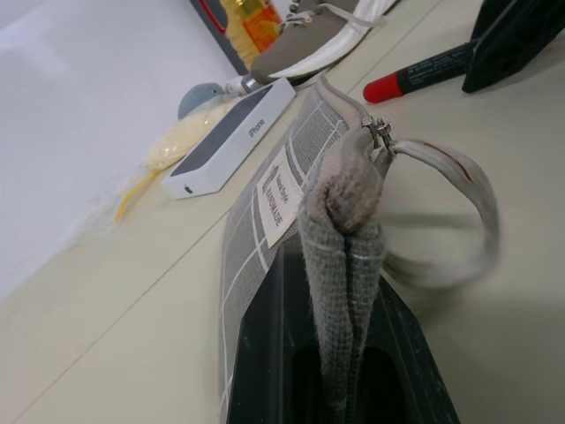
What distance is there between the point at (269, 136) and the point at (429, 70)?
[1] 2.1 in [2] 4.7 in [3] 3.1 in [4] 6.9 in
[4]
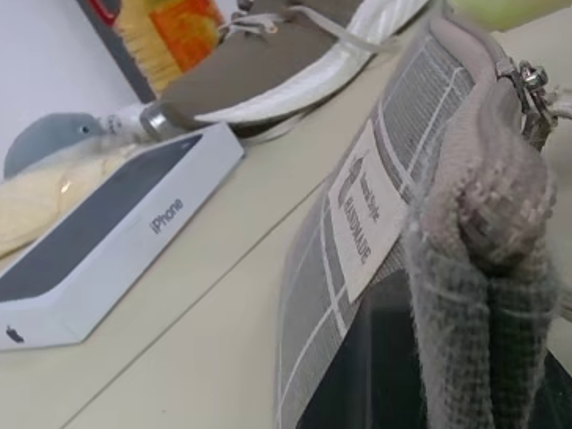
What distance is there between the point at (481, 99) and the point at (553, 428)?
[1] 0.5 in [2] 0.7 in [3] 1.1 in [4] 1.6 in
[4]
